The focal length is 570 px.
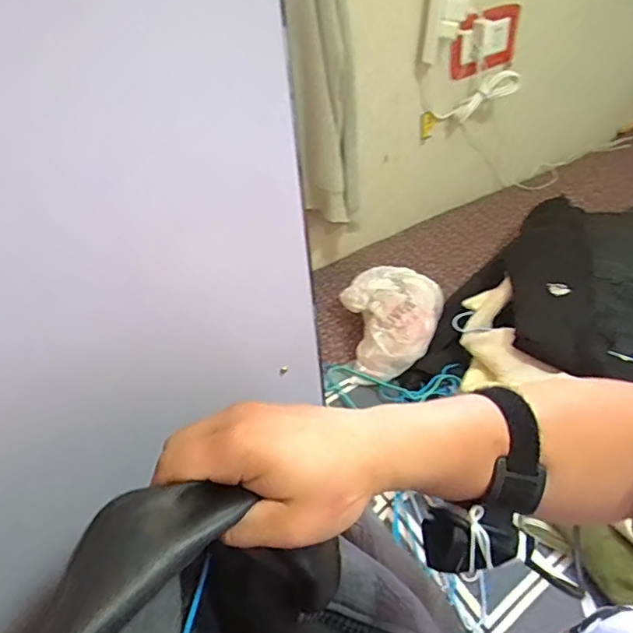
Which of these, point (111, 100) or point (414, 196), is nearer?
point (111, 100)

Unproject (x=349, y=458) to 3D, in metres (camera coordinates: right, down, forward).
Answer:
(0.018, 0.077, 0.311)

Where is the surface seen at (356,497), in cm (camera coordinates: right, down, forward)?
(2.1, 9.8, 30.6)

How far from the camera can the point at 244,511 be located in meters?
0.284

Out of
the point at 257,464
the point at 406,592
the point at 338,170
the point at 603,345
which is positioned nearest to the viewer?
the point at 257,464

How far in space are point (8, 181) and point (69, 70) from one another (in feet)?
0.518

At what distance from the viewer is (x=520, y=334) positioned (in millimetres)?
1122

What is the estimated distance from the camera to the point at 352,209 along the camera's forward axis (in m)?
1.404

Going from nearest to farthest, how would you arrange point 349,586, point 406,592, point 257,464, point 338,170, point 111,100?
point 257,464
point 349,586
point 406,592
point 111,100
point 338,170

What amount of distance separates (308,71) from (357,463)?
1020mm

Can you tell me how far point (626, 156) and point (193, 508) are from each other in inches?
78.32

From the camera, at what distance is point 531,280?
4.052ft

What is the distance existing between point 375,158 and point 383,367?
621mm

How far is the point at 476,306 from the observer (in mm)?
1337

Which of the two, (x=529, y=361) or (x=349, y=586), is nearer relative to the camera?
(x=349, y=586)

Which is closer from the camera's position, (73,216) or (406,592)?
(406,592)

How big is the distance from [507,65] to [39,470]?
1425 mm

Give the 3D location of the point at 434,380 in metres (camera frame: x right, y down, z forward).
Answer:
(0.267, 0.145, 1.285)

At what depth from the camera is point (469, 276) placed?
1.527 metres

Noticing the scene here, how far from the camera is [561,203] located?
1614 mm

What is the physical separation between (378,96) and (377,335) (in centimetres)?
61.2

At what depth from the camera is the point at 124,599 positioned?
9.50 inches

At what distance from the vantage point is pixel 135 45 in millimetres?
652
